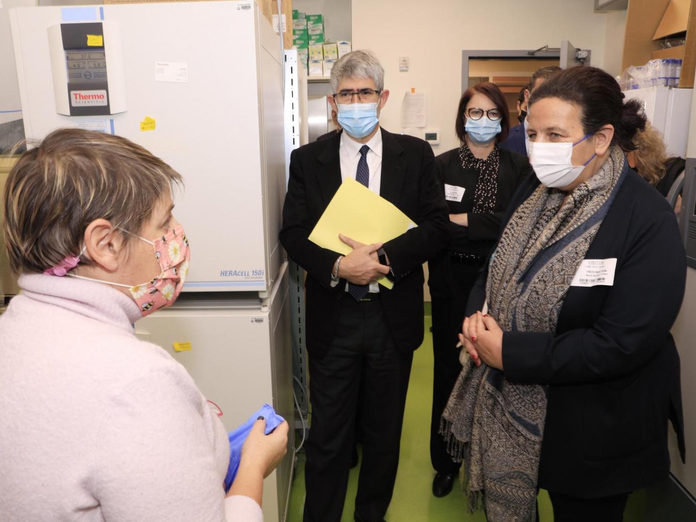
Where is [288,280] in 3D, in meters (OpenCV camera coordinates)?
(-0.26, 0.09, 2.24)

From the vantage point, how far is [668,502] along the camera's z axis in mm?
1862

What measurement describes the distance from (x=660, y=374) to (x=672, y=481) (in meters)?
0.90

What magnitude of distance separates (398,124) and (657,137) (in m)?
2.84

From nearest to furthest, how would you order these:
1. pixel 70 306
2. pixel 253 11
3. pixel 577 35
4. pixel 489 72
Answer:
1. pixel 70 306
2. pixel 253 11
3. pixel 577 35
4. pixel 489 72

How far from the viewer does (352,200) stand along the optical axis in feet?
5.51

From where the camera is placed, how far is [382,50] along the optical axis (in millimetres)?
4450

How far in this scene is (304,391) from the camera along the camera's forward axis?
8.33 feet

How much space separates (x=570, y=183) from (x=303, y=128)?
5.72ft

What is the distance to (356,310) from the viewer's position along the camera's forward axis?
177 cm

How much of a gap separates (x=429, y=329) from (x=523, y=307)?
312 centimetres

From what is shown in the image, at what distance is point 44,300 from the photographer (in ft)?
2.17

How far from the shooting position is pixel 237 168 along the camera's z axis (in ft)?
4.98

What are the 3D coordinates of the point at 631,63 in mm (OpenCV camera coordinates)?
(1744, -1212, 3117)

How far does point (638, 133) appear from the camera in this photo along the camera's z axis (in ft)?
4.50

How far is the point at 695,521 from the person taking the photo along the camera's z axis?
1706mm

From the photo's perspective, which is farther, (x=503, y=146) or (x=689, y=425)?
(x=503, y=146)

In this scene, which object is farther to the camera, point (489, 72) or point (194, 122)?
point (489, 72)

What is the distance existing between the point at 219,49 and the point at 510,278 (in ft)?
3.43

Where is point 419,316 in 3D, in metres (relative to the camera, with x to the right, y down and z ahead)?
(0.27, 0.20, 1.86)

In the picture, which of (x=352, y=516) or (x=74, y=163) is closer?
(x=74, y=163)

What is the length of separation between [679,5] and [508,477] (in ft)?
9.13

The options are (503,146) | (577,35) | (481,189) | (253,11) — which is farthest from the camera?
(577,35)
